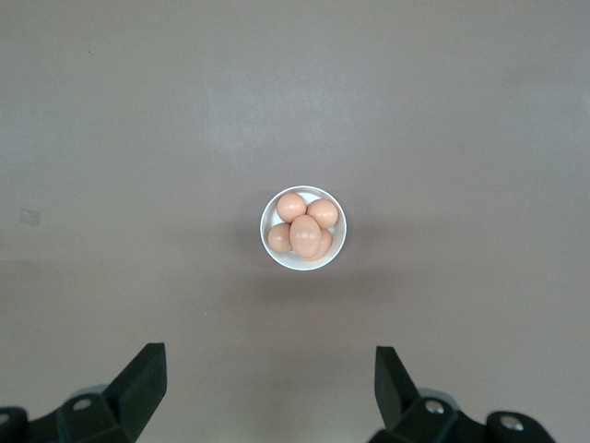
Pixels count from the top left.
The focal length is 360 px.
[request] The spot at pixel (369, 219) is how far from the camera?
[reply] about 54 cm
[request] At which pixel can you see an egg, and how far away, in cm?
[reply] (304, 235), 48 cm
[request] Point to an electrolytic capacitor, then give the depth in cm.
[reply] I don't see an electrolytic capacitor.
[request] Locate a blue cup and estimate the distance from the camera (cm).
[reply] I can't see the blue cup here.
[request] What's the 3D distance the spot at pixel (567, 65) to the spot at pixel (324, 230)?
[reply] about 42 cm
